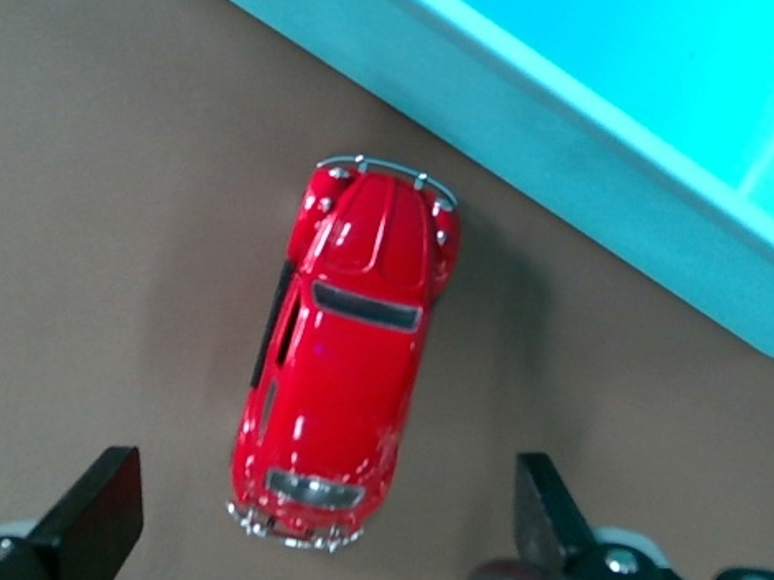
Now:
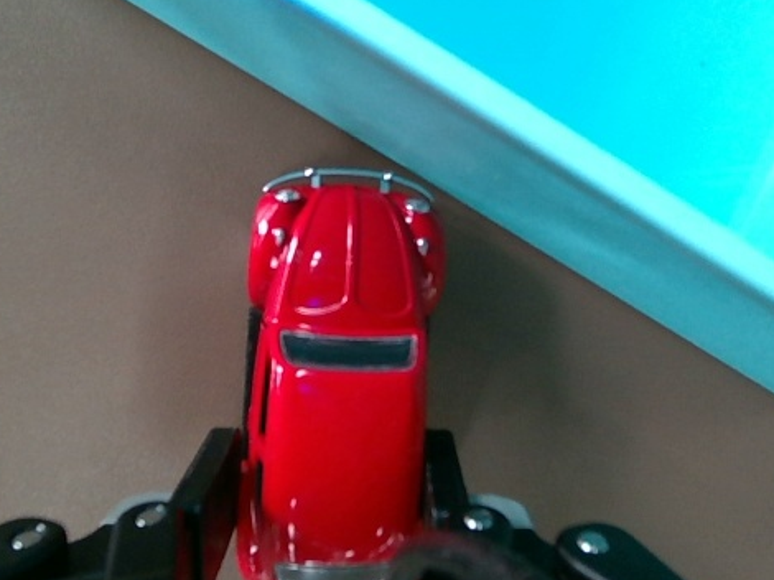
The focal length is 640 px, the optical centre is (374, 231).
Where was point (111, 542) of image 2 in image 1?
on the gripper
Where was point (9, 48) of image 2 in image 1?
[101, 21]
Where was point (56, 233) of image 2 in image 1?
[137, 180]
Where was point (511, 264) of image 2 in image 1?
[519, 220]
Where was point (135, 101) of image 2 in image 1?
[207, 70]
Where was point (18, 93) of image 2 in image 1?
[108, 59]
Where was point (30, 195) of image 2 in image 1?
[116, 147]
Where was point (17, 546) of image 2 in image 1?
on the gripper
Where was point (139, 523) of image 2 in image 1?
on the gripper
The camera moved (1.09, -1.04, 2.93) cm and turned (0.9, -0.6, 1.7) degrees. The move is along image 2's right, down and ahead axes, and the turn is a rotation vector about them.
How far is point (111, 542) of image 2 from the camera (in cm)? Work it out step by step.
Same point in image 1: it moves with the camera, so can't triangulate
Depth by eye ≈ 10.9 cm
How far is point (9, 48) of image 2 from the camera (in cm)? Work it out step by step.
Same point in image 1: (101, 21)
Lens distortion: small
With the camera's turn undone = (101, 21) rotated by (-0.9, 0.6, -1.7) degrees = (104, 41)
Shift in x = 104 - 9 = 95 px
Pixels from centre = 104 - 374 = -270 px
Depth = (focal length × move right - pixels from centre × move ahead) / shift = (640 × 1.09 - (-270) × 2.93) / 95 = (697.6 - (-791.1)) / 95 = 1488.7 / 95 = 15.7 cm
